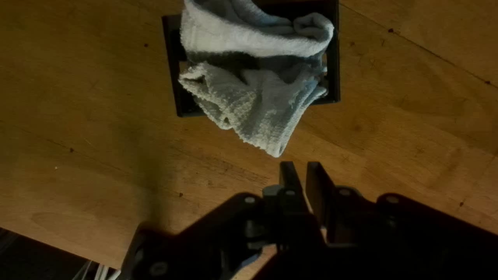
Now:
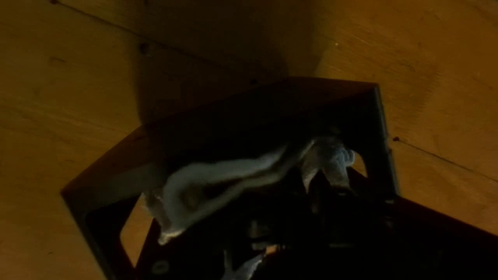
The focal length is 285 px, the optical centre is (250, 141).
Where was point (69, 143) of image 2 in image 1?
[150, 11]
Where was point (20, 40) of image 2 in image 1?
out of view
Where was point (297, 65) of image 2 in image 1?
out of view
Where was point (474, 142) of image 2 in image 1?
[459, 39]
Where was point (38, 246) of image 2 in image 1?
[121, 88]
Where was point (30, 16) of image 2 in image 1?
out of view
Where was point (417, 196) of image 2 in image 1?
[407, 83]
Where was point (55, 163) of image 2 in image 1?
[139, 26]
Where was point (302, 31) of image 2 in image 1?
out of view
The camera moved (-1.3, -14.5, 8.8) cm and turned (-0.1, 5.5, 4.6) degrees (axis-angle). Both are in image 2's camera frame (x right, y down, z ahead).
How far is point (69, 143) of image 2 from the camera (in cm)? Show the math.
In image 1: (150, 11)
Lens distortion: small
Without the rotation = (150, 11) rotated by (0.1, -5.5, -4.6) degrees = (107, 15)
Disparity in y = 15 − 143 = -128 px
Pixels from centre = 15 − 141 = -126 px
Depth = (focal length × move down − pixels from centre × move ahead) ÷ disparity = (285 × (-14.5) − (-126) × 8.8) ÷ (-128) = (-4132.5 − (-1108.8)) ÷ (-128) = -3023.7 ÷ (-128) = 23.6 cm
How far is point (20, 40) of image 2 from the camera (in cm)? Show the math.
In image 1: out of view, so can't triangulate
Depth ≈ 21.4 cm
